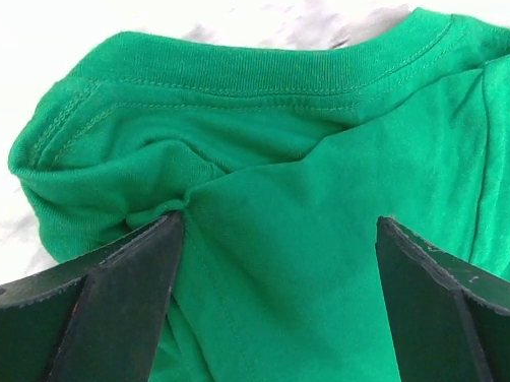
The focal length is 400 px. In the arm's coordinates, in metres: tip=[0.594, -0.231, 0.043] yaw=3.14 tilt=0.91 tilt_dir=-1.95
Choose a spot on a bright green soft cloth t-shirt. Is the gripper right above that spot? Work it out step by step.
Bright green soft cloth t-shirt: at (281, 150)
Going straight down, the gripper lands at: (268, 219)
Gap right in the image ~ 0.006 m
Gap up in the image ~ 0.027 m
Image right, in the arm's axes = (cos(yaw), sin(yaw)) = (cos(3.14), sin(3.14)) = (-1.000, 0.002)
Image up, in the arm's axes = (-sin(yaw), cos(yaw)) = (-0.002, -1.000)
Move = gap right * image right + gap up * image up = 0.006 * (-1.000, 0.002) + 0.027 * (-0.002, -1.000) = (-0.006, -0.027) m
Goal = tip + move = (0.594, -0.231) + (-0.006, -0.027) = (0.588, -0.258) m
Distance to move = sqrt((-0.006)**2 + (-0.027)**2) = 0.028 m
Lined up (within 0.02 m)? 0.028 >= 0.02, so no
